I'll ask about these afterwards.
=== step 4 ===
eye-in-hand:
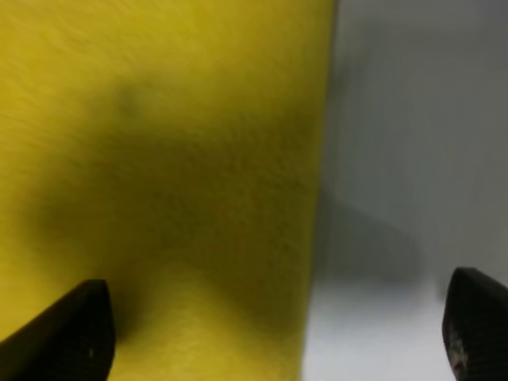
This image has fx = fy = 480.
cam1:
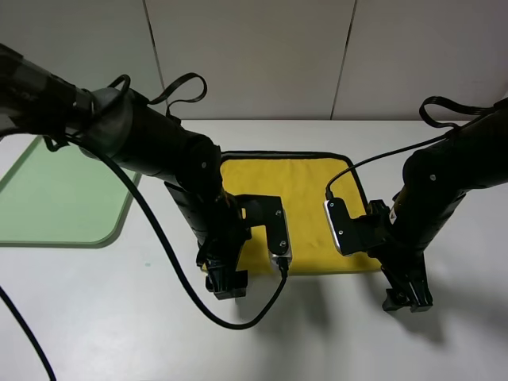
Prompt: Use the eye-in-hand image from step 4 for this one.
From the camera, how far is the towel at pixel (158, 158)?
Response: 11.2 cm.

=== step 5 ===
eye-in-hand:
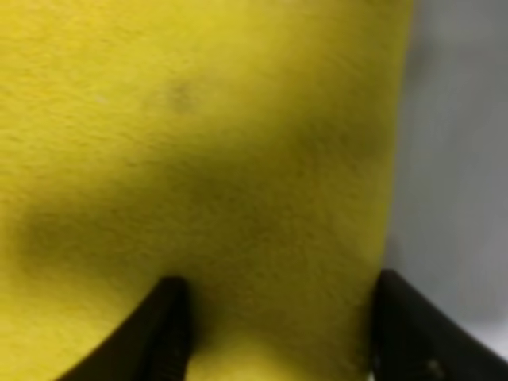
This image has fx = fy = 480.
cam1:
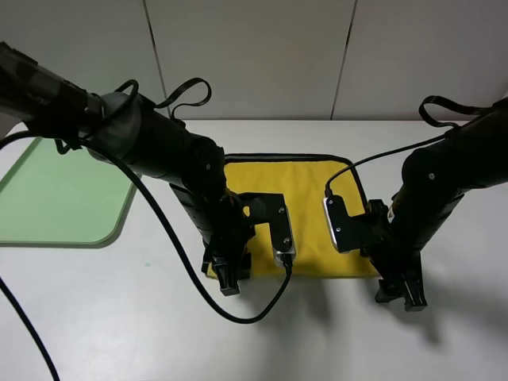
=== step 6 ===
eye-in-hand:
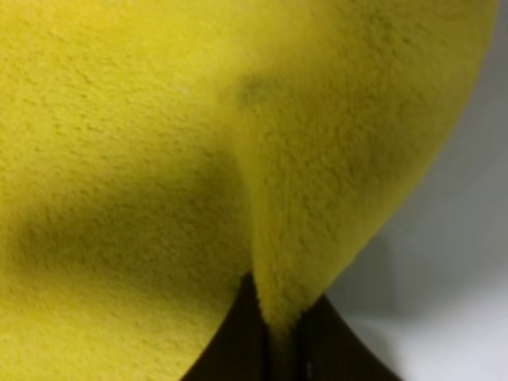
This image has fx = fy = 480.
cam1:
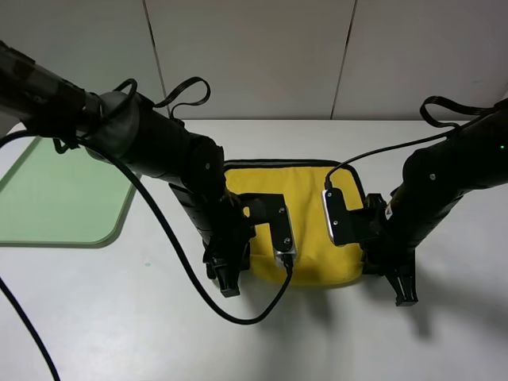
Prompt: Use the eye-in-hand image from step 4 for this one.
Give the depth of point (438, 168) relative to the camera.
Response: 11.6 cm.

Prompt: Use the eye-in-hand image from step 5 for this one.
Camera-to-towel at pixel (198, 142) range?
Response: 10.1 cm.

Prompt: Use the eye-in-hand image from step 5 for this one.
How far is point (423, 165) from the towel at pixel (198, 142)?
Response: 4.8 cm.

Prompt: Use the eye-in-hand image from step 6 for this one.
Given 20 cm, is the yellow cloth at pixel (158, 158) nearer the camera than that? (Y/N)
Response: Y.

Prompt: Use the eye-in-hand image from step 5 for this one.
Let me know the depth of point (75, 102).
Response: 10.2 cm.

